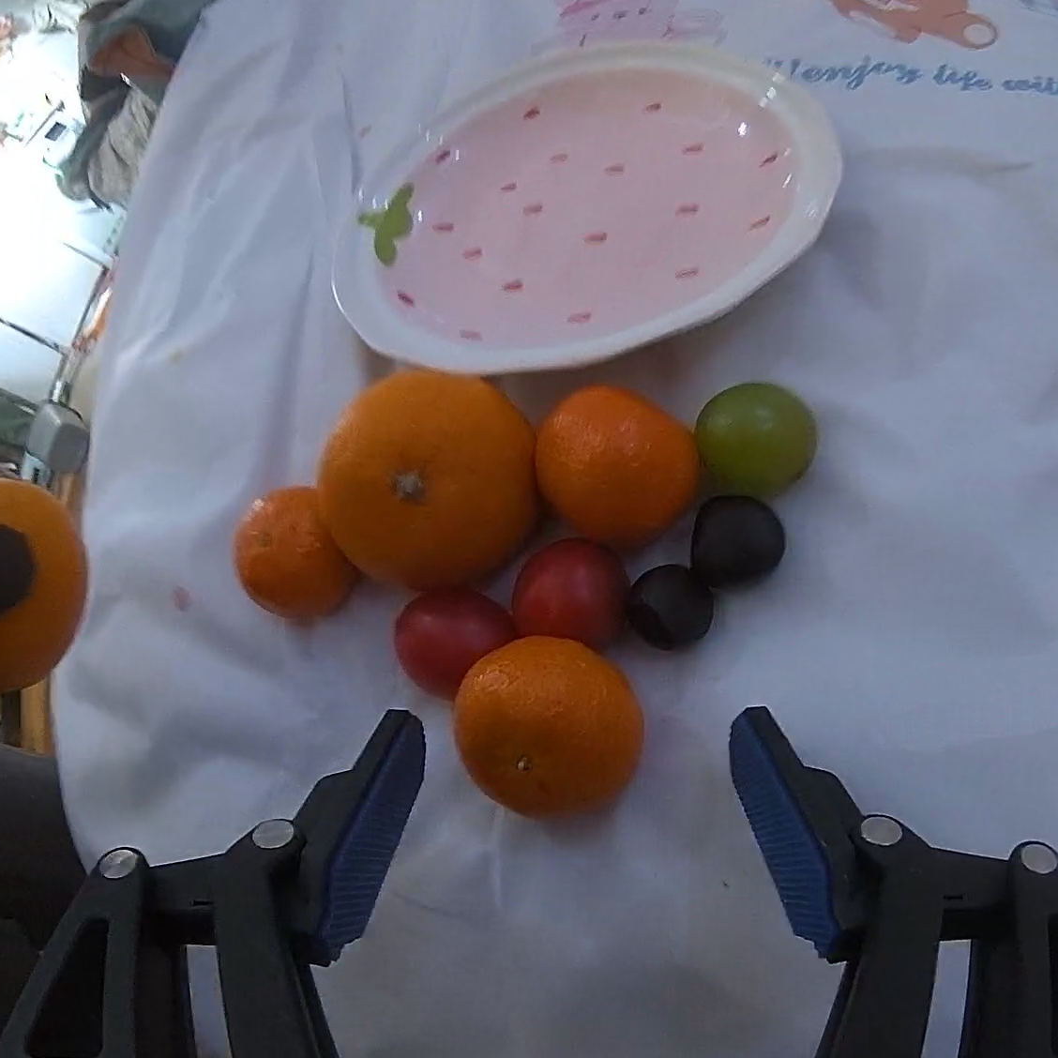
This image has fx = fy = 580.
Please state which is smaller in reality, the green fruit at column 753, row 431 or the smaller orange at column 545, row 716.
green fruit
In the image, does the smaller orange at column 545, row 716 appear up or down from the green fruit at column 753, row 431?
down
Should the green fruit at column 753, row 431 go left or right if it is to be horizontally centred in this photo?
left
State whether the tangerine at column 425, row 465 lies to the right or left of the green fruit at column 753, row 431 as seen in the image.
left
With the smaller orange at column 545, row 716 as the reference, is the green fruit at column 753, row 431 to its left or right in the image?
right
To reach the smaller orange at column 545, row 716 in this image, which way should the tangerine go vertically?
down
